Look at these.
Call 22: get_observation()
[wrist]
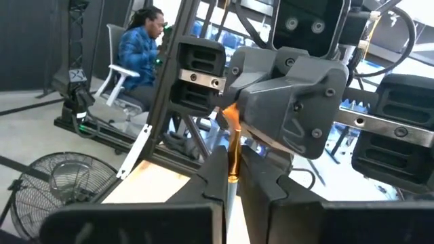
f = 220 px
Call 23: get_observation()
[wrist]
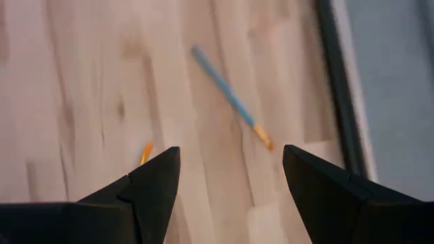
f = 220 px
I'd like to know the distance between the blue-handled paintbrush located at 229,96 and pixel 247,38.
A straight line from the blue-handled paintbrush located at 229,96 to pixel 247,38 would be 8.4 cm long.
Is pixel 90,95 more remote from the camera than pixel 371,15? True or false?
false
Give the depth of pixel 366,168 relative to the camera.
From the lens, pixel 366,168 is about 28.0 cm away.
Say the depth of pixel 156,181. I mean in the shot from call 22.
Pixel 156,181 lies at roughly 56.0 cm from the camera.
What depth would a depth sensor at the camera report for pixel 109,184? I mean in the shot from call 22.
Pixel 109,184 has a depth from the camera of 49.1 cm.
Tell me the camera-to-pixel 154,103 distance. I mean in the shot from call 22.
Measured from the camera, pixel 154,103 is 58.0 cm away.
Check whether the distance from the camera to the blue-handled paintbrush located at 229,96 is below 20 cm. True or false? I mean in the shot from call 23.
false
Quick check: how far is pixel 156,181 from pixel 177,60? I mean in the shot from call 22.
The direct distance between pixel 156,181 and pixel 177,60 works out to 44.5 cm.
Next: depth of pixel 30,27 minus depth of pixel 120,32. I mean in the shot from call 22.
Compared with pixel 120,32, pixel 30,27 is farther from the lens by 40.1 cm.
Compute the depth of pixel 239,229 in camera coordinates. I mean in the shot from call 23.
From the lens, pixel 239,229 is about 28.4 cm away.
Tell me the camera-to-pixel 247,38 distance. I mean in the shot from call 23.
Seen from the camera, pixel 247,38 lies at a depth of 29.9 cm.
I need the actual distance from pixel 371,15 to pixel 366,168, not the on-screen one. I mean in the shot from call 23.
distance from pixel 371,15 to pixel 366,168 is roughly 23.2 cm
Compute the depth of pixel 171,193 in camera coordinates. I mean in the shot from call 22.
Pixel 171,193 has a depth from the camera of 53.8 cm.
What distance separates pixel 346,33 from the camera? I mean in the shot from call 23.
The camera sees pixel 346,33 at a depth of 29.9 cm.
